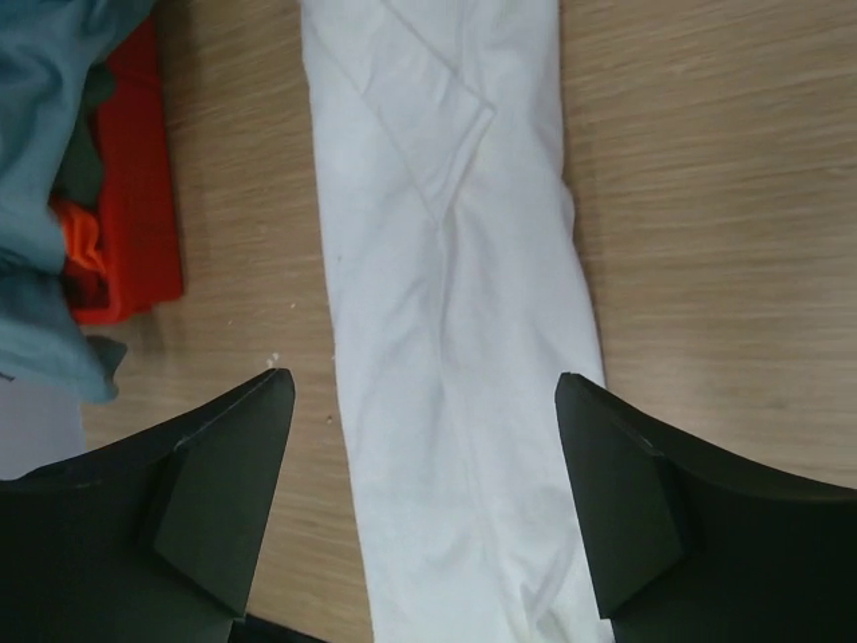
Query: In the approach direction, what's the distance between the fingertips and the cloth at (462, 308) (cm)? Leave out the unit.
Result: 14.2
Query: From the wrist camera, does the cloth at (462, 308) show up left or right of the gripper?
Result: right
